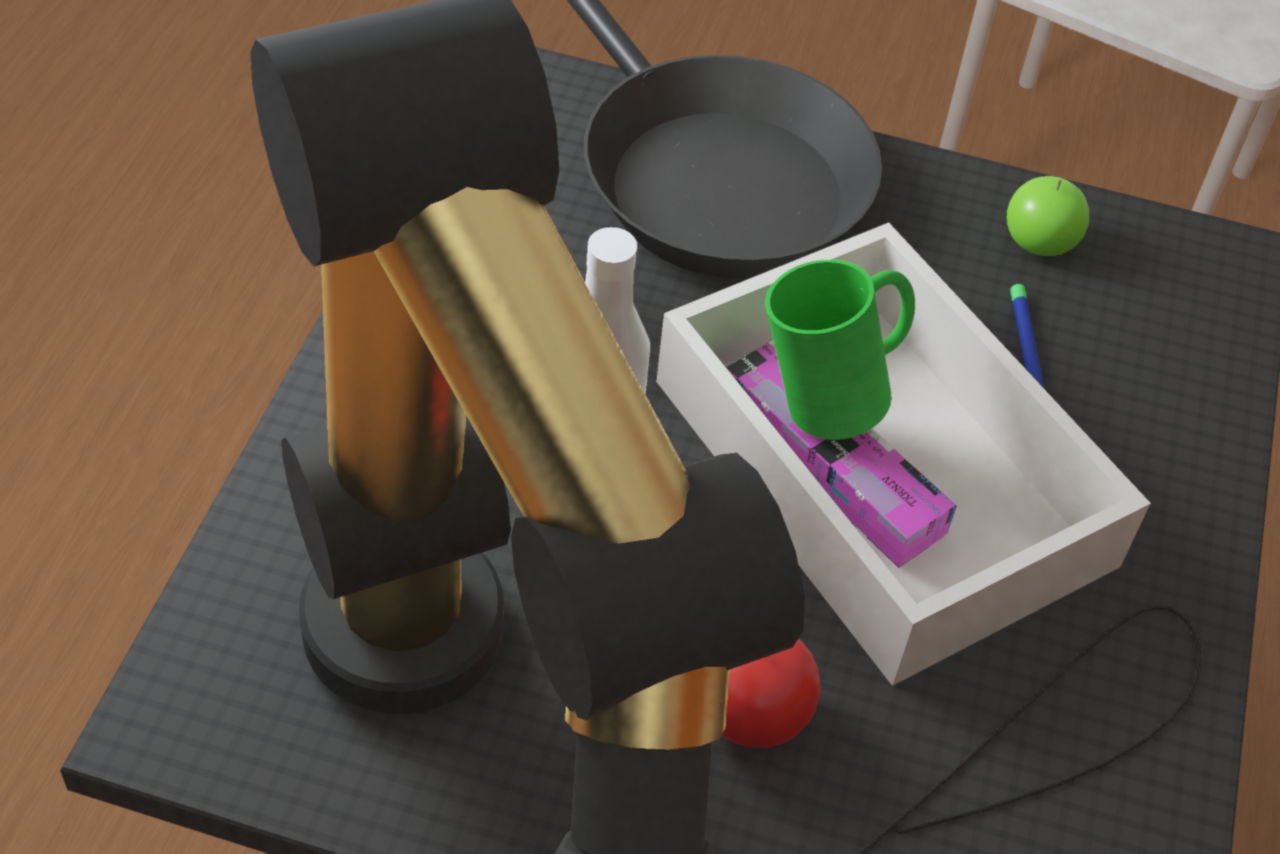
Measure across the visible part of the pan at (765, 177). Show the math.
Physical size ≈ 23.5 cm
Endpoints: (591, 116), (864, 212)
Size in the image = sqrt((864 - 591)^2 + (212 - 116)^2) = 289 px
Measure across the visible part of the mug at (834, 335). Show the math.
Physical size ≈ 12.4 cm
Endpoints: (814, 436), (849, 262)
Size in the image = sqrt((849 - 814)^2 + (436 - 262)^2) = 177 px
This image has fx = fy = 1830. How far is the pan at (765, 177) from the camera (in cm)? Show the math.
Depth = focal length * physical size / size in the image = 1830 * 23.5 / 289 = 148.8 cm
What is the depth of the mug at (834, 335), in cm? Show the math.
Depth = focal length * physical size / size in the image = 1830 * 12.4 / 177 = 128.2 cm
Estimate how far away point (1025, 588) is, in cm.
122.2
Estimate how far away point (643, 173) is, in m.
1.507
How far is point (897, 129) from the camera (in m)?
2.992
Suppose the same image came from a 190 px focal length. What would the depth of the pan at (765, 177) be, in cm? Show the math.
Depth = focal length * physical size / size in the image = 190 * 23.5 / 289 = 15.4 cm
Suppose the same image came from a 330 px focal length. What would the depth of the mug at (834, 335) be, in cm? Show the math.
Depth = focal length * physical size / size in the image = 330 * 12.4 / 177 = 23.1 cm
